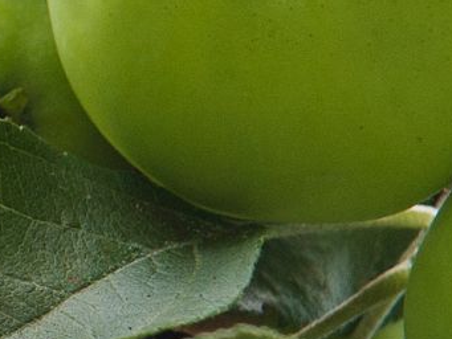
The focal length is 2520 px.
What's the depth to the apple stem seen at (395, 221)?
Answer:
37.4cm
